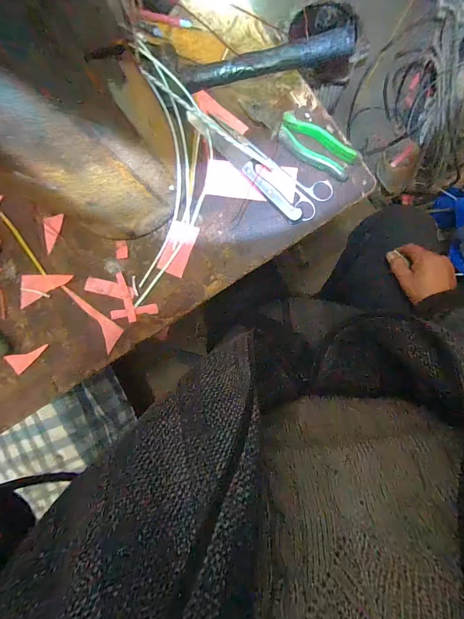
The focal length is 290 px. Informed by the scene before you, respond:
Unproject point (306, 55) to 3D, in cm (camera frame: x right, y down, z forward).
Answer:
(10.7, -36.6, 38.3)

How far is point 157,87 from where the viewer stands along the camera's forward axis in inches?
15.59

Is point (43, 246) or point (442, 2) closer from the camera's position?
point (43, 246)

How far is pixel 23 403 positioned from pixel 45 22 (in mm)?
482

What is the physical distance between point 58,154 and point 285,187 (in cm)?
28.9

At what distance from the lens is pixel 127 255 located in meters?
0.453

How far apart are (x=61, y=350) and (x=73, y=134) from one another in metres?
0.348

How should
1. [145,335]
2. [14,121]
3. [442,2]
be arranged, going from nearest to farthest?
[14,121] → [145,335] → [442,2]

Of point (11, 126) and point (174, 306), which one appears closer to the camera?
point (11, 126)

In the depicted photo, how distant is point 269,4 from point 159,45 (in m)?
1.277

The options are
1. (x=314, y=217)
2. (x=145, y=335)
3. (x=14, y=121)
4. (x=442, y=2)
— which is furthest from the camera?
(x=442, y=2)

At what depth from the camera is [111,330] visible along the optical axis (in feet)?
1.518

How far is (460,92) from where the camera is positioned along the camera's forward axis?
579mm

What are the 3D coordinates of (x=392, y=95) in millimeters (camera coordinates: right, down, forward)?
(550, -738, 918)

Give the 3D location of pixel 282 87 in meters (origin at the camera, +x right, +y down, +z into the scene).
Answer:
(0.078, -0.341, 0.414)

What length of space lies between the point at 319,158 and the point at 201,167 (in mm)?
177

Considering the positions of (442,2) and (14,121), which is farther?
(442,2)

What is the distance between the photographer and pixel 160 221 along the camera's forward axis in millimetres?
441

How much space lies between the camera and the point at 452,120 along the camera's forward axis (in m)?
0.612

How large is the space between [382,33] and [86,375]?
58.79 inches

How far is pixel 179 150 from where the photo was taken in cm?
40.3

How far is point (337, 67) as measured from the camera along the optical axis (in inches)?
27.14

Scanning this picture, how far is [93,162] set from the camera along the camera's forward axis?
273 millimetres
